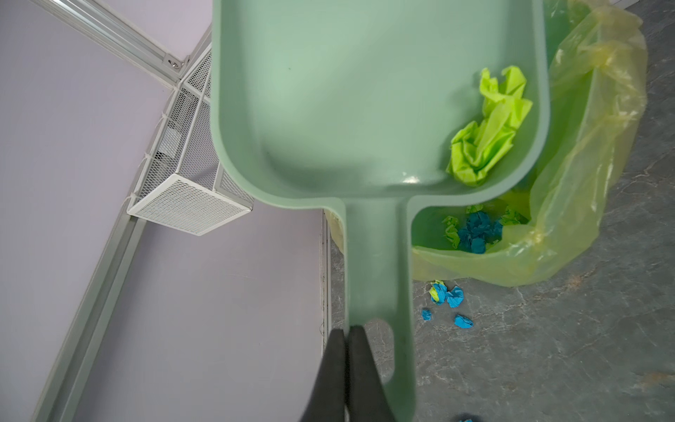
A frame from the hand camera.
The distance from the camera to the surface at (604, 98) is 14.5 centimeters.
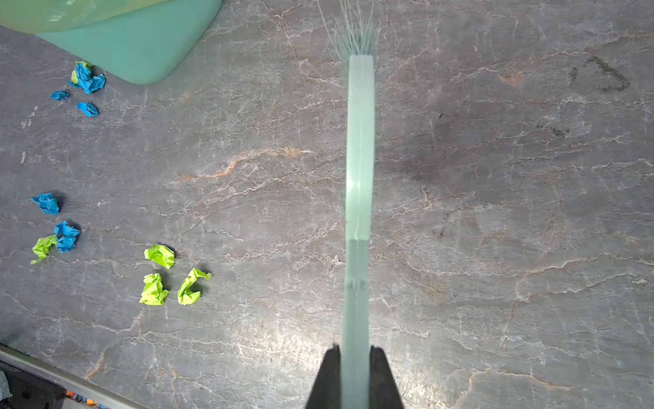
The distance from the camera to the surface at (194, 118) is 37.7 centimeters.
